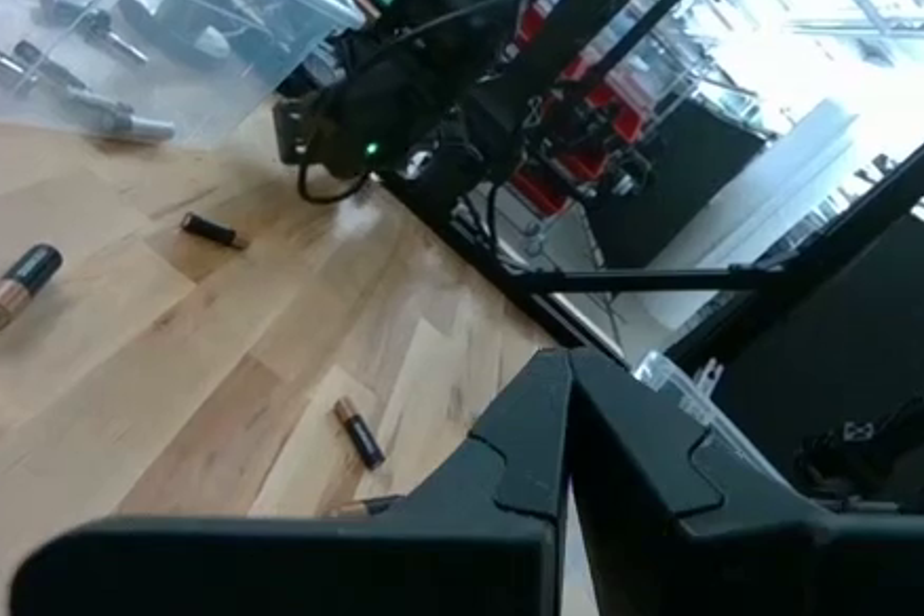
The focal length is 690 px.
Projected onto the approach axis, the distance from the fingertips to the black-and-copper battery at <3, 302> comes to 150 millimeters.
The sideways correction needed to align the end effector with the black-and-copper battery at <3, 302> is 213 millimeters to the left.
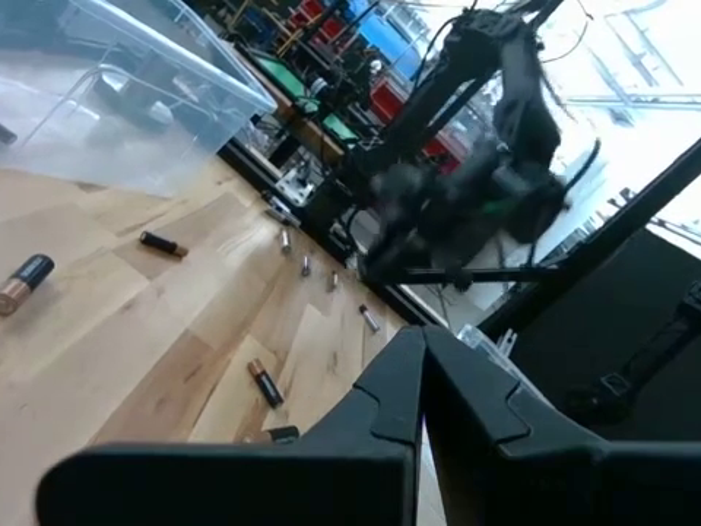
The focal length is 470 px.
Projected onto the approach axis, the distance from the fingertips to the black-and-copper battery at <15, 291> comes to 149 millimeters.
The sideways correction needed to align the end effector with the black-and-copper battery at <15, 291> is 221 millimeters to the left.
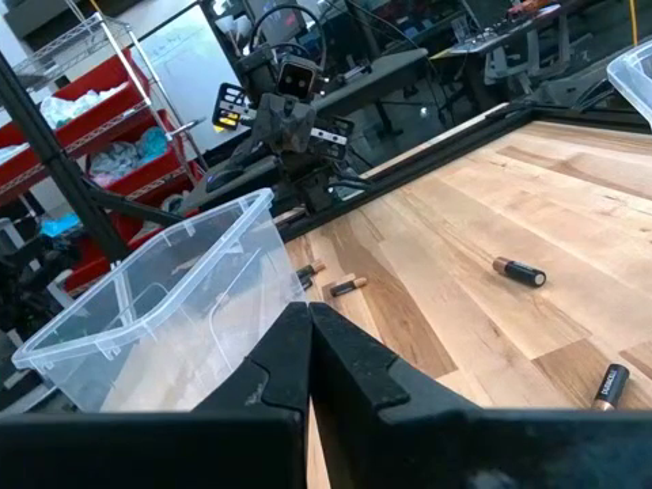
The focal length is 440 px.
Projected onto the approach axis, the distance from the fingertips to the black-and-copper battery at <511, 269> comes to 251 millimeters.
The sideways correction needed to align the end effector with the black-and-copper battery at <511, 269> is 195 millimeters to the right.
